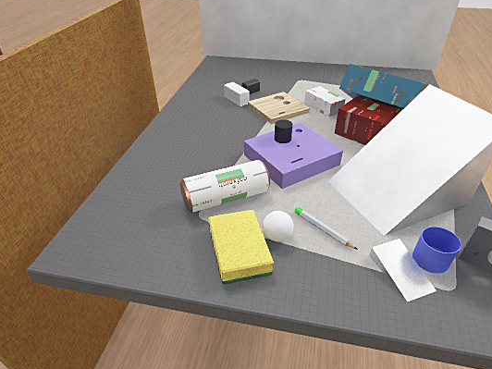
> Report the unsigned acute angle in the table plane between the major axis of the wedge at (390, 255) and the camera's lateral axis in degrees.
69
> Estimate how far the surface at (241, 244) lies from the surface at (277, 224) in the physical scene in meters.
0.056
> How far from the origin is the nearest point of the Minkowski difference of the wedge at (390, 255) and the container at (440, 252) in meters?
0.006
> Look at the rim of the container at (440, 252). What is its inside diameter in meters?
0.044
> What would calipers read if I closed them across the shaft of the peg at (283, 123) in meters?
0.032
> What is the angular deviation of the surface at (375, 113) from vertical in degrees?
90
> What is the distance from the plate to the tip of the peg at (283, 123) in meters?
0.031
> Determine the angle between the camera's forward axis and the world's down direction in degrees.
52
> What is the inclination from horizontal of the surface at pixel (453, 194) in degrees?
90
